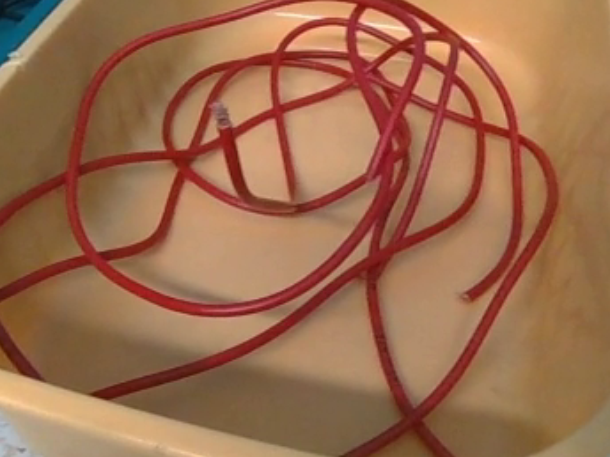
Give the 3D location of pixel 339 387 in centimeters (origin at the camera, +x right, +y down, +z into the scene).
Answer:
(0.9, 4.3, 18.9)

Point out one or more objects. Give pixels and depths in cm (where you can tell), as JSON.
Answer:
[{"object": "yellow bin", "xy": [231, 452], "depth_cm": 11.2}, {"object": "red cable", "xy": [288, 156]}]

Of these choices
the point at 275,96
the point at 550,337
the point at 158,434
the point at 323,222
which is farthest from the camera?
the point at 275,96

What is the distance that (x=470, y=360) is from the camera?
0.604 feet

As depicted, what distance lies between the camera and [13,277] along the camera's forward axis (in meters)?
0.184

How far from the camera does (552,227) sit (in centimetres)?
20.7

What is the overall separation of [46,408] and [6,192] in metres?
0.086

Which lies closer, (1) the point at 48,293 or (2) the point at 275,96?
(1) the point at 48,293

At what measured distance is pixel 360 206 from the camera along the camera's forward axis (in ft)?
0.770

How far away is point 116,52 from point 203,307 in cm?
9.7

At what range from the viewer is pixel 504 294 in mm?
189

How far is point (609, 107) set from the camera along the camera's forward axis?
0.605ft

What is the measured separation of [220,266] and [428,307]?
6.4 centimetres

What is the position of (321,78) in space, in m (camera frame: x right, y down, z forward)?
(0.007, -0.061, 0.284)

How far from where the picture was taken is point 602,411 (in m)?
0.117

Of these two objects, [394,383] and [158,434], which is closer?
[158,434]

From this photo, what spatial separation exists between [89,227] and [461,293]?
4.66 inches

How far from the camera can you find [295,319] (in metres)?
0.196
